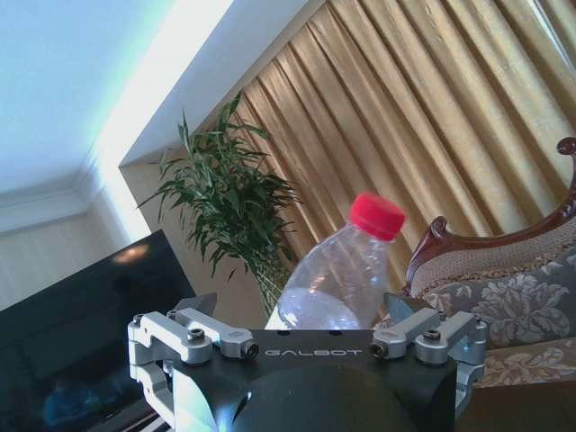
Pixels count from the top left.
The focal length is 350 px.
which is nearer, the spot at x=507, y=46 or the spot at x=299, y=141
the spot at x=507, y=46
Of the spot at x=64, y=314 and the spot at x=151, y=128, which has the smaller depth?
the spot at x=64, y=314
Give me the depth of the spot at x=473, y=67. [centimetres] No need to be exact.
around 183 cm
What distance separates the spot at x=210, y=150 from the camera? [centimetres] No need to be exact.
around 227 cm
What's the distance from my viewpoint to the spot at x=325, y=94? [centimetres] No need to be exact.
around 238 cm
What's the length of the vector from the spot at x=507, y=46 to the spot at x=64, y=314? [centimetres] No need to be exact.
around 273 cm
